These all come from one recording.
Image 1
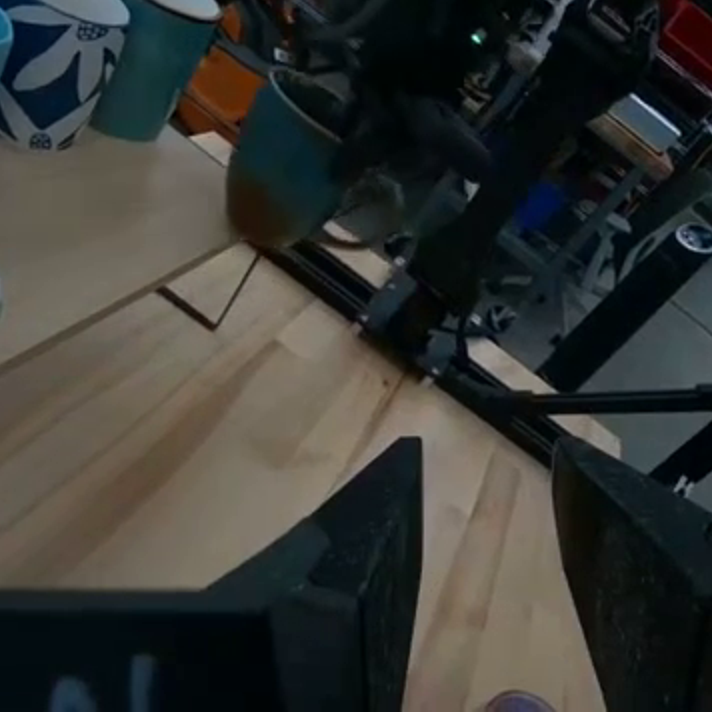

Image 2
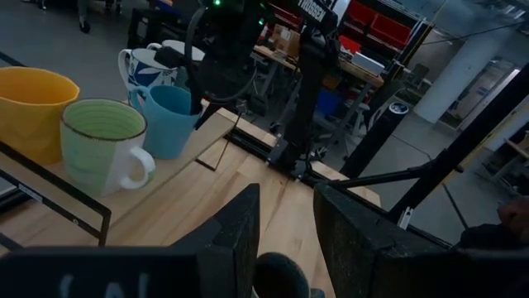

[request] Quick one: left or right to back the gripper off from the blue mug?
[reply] Right
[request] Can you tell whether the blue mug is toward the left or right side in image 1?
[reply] Left
